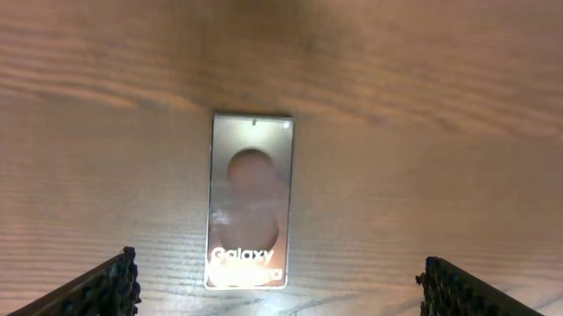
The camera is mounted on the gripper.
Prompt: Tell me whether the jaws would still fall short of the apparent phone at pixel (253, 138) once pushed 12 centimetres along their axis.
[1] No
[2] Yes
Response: [2]

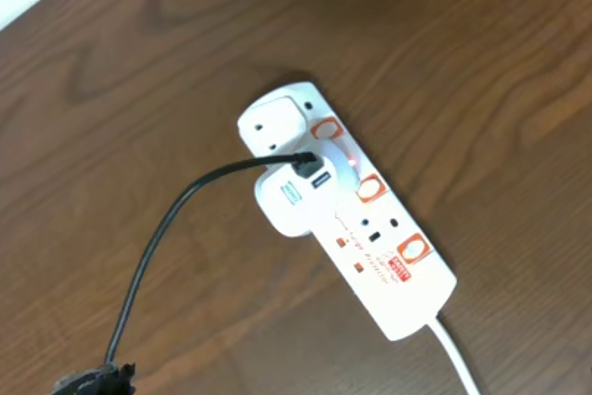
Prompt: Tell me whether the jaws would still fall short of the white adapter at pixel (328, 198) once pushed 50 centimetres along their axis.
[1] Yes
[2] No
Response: [2]

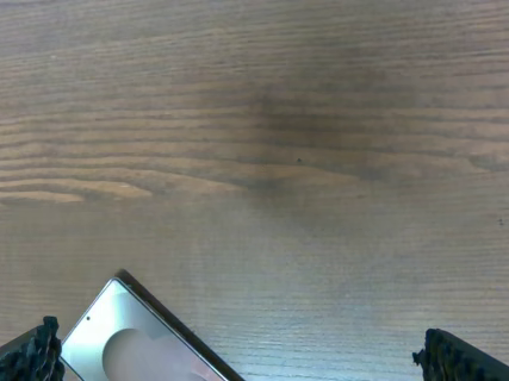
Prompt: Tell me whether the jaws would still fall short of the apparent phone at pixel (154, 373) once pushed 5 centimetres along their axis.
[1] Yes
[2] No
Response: [1]

